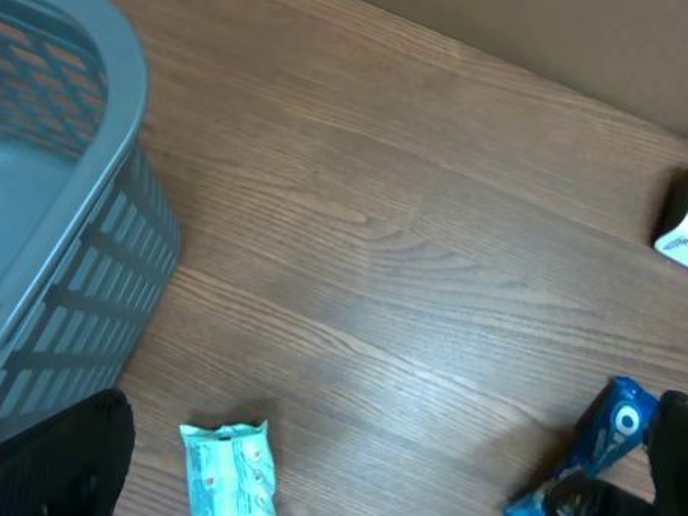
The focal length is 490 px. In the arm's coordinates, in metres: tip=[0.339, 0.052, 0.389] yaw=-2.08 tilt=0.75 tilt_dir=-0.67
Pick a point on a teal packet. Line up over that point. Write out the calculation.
Teal packet: pixel (229, 454)
Where the gripper would land: (324, 393)
Error right in the image: about -0.079 m
Error up in the image: about -0.050 m
Image right, in the arm's axes = (cos(yaw), sin(yaw)) = (cos(-2.08), sin(-2.08)) = (-0.487, -0.873)
Image up, in the arm's axes = (-sin(yaw), cos(yaw)) = (0.873, -0.487)
Move = error right * image right + error up * image up = -0.079 * (-0.487, -0.873) + (-0.050) * (0.873, -0.487) = (-0.005, 0.093) m
Goal = tip + move = (0.339, 0.052) + (-0.005, 0.093) = (0.334, 0.145) m
Length of the move = sqrt((-0.005)^2 + 0.093^2) = 0.093 m
Lined up before moving (within 0.02 m)? 0.093 >= 0.02, so no
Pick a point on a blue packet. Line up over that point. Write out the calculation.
Blue packet: pixel (613, 438)
Where the gripper would land: (324, 393)
Error right in the image: about 0.253 m
Error up in the image: about -0.037 m
Image right, in the arm's axes = (cos(yaw), sin(yaw)) = (cos(-2.08), sin(-2.08)) = (-0.487, -0.873)
Image up, in the arm's axes = (-sin(yaw), cos(yaw)) = (0.873, -0.487)
Move = error right * image right + error up * image up = 0.253 * (-0.487, -0.873) + (-0.037) * (0.873, -0.487) = (-0.156, -0.203) m
Goal = tip + move = (0.339, 0.052) + (-0.156, -0.203) = (0.183, -0.151) m
Length of the move = sqrt((-0.156)^2 + (-0.203)^2) = 0.256 m
Lined up before moving (within 0.02 m)? 0.256 >= 0.02, so no
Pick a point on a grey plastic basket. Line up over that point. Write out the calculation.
Grey plastic basket: pixel (41, 236)
Where the gripper would land: (324, 393)
Error right in the image: about -0.134 m
Error up in the image: about 0.068 m
Image right, in the arm's axes = (cos(yaw), sin(yaw)) = (cos(-2.08), sin(-2.08)) = (-0.487, -0.873)
Image up, in the arm's axes = (-sin(yaw), cos(yaw)) = (0.873, -0.487)
Move = error right * image right + error up * image up = -0.134 * (-0.487, -0.873) + 0.068 * (0.873, -0.487) = (0.125, 0.084) m
Goal = tip + move = (0.339, 0.052) + (0.125, 0.084) = (0.464, 0.136) m
Length of the move = sqrt(0.125^2 + 0.084^2) = 0.151 m
Lined up before moving (within 0.02 m)? 0.151 >= 0.02, so no
